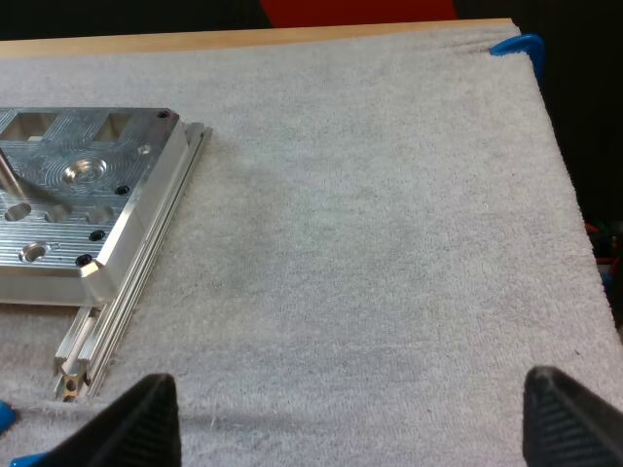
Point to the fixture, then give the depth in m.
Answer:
(79, 175), 0.447 m

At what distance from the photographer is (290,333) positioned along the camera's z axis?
39.9 centimetres

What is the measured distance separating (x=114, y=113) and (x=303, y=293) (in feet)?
0.76

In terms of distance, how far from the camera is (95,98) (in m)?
0.63

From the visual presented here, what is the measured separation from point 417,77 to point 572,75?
1.855 feet

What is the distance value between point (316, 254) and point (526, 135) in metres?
0.23

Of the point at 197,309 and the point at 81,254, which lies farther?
the point at 197,309

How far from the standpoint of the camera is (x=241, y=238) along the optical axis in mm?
466

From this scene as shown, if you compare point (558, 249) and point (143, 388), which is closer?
point (143, 388)

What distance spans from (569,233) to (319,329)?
200 millimetres

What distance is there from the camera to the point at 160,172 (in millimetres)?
461

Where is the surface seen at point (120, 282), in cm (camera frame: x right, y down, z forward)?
(-13.5, 2.7, 40.4)

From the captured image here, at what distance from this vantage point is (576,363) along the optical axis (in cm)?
36.5

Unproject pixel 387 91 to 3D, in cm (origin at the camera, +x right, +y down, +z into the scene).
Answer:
(6.9, -15.2, 59.5)

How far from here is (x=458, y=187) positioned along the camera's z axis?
486mm

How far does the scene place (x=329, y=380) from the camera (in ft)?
1.22

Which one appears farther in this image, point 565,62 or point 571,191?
point 565,62

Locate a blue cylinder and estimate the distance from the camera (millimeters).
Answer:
[5, 417], 361 millimeters

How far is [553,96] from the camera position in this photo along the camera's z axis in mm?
1078
